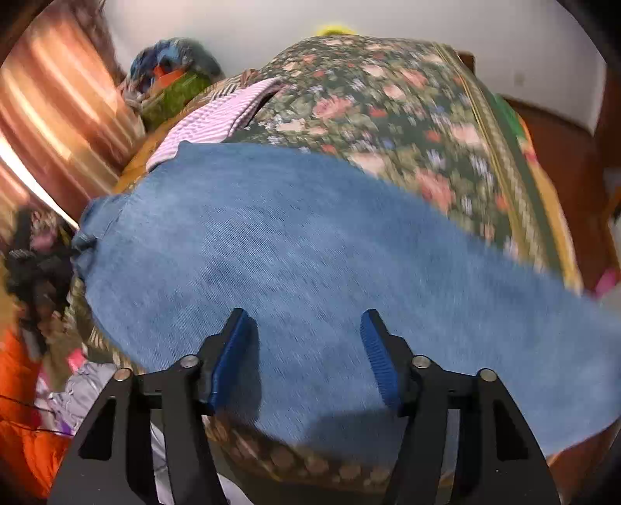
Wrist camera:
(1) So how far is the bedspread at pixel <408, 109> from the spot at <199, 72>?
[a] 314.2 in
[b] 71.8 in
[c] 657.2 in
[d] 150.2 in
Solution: [b] 71.8 in
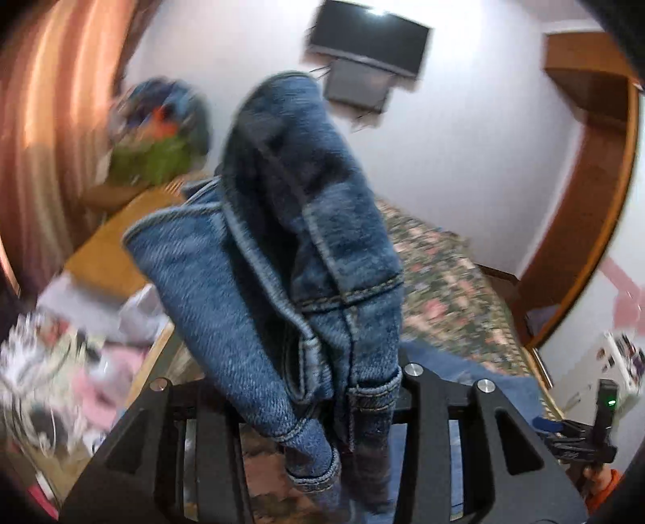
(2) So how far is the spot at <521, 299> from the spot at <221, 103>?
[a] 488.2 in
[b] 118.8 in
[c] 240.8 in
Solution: [b] 118.8 in
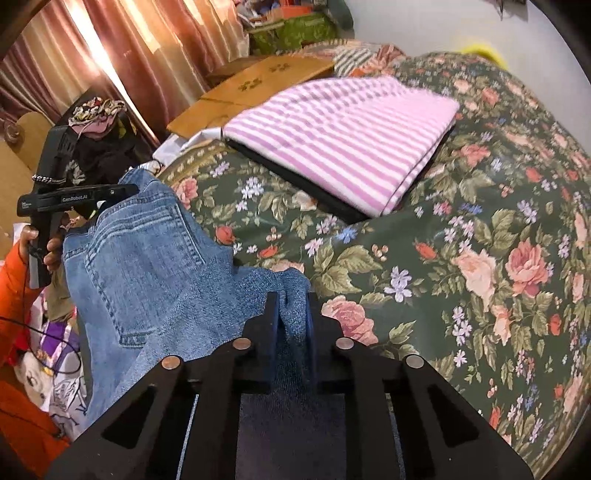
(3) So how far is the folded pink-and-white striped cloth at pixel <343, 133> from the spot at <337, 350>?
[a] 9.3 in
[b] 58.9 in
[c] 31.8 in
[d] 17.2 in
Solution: [a] 9.3 in
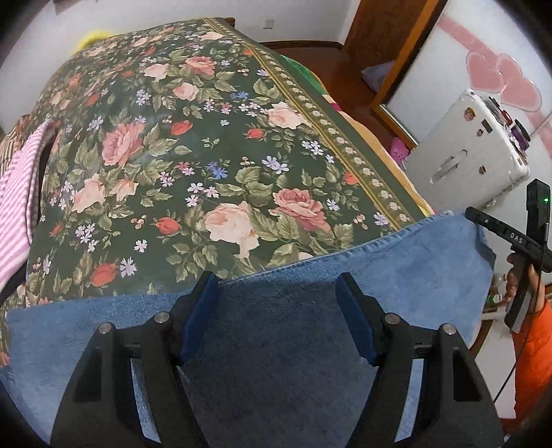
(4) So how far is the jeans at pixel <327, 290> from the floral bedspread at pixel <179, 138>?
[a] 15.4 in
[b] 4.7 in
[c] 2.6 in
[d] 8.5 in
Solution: [d] 8.5 in
